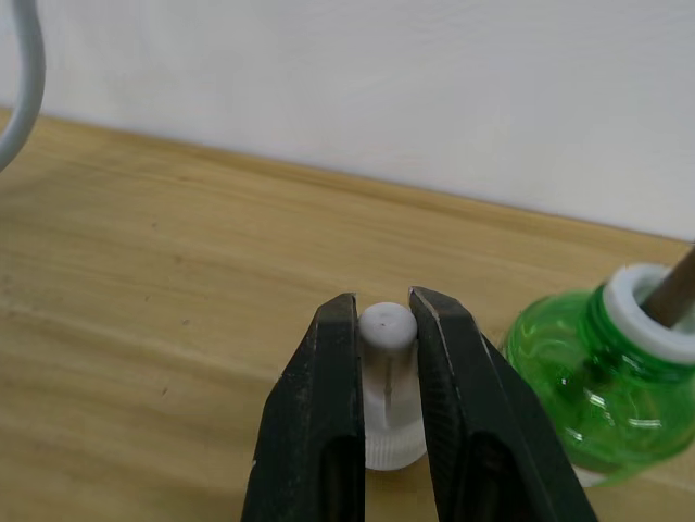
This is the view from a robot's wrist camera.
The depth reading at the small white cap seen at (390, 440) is 10.3 centimetres.
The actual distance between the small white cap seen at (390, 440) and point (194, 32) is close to 16.8 centimetres.
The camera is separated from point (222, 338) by 13.1 centimetres.
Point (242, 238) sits 16.3 centimetres from the camera.
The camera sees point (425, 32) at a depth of 14.9 centimetres.
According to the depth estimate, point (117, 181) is 18.1 centimetres from the camera.
